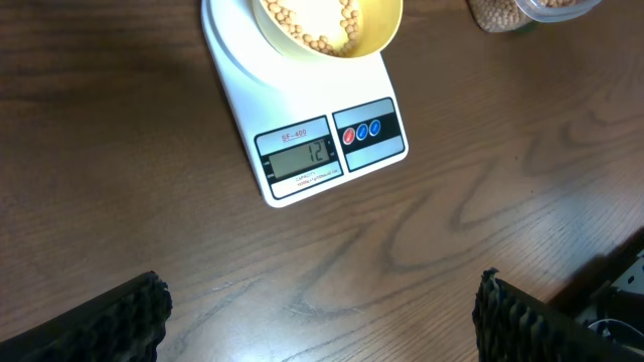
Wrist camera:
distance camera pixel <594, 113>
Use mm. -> 480 mm.
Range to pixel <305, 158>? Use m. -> 0.278 m.
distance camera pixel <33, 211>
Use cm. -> 21.9 cm.
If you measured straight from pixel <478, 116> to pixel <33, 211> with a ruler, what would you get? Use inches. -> 16.8 in.
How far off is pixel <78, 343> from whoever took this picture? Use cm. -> 6.4 cm.
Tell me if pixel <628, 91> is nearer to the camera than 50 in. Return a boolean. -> True
